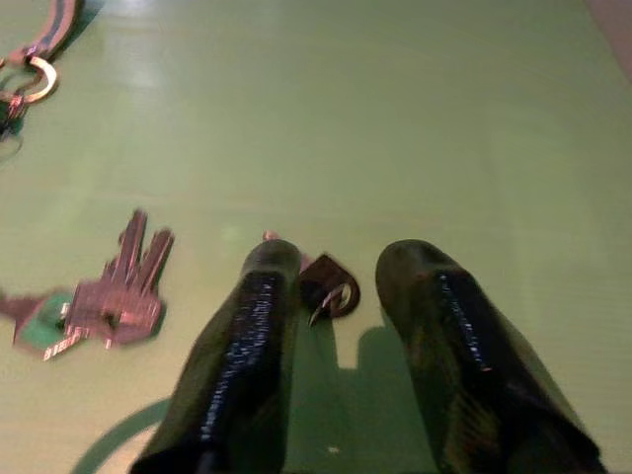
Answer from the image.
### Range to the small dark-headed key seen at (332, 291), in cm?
about 13.9cm

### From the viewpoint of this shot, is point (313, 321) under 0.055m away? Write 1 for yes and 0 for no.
0

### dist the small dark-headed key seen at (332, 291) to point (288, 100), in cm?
about 10.8cm

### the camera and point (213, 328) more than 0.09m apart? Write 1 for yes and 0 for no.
0

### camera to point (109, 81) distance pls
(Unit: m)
about 0.197m

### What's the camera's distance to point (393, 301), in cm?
about 9.5cm

